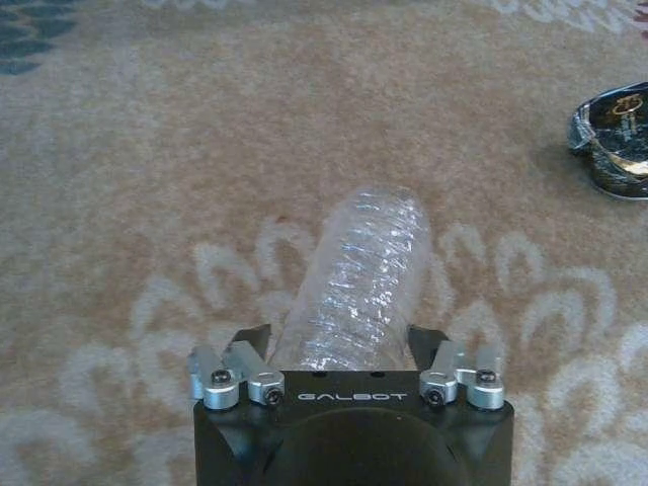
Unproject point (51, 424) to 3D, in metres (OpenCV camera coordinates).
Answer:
(-0.134, 0.091, 0.197)

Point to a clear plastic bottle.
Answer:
(354, 278)

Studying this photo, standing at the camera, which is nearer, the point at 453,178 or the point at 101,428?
the point at 101,428

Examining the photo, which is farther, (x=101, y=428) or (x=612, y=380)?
(x=612, y=380)

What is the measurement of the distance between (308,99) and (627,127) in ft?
0.842

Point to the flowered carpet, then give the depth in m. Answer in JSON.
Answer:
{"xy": [153, 203], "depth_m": 0.275}

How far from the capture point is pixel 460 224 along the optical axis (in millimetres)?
289

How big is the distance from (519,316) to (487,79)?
25.8cm

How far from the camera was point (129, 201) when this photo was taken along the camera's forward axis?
27.3 centimetres

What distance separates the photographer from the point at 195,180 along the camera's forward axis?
0.949 ft

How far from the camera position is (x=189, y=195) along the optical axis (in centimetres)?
28.1

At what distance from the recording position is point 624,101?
0.302 metres

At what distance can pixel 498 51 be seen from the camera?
0.426 meters

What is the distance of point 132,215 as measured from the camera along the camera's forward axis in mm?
268

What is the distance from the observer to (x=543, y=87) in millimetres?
396

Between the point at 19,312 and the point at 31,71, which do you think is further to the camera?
the point at 31,71

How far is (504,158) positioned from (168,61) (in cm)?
31.2

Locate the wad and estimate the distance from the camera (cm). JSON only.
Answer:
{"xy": [617, 137], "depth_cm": 30.7}

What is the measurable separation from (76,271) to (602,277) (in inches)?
13.76

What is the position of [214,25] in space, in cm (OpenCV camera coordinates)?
(-10.5, -22.3, 40.2)
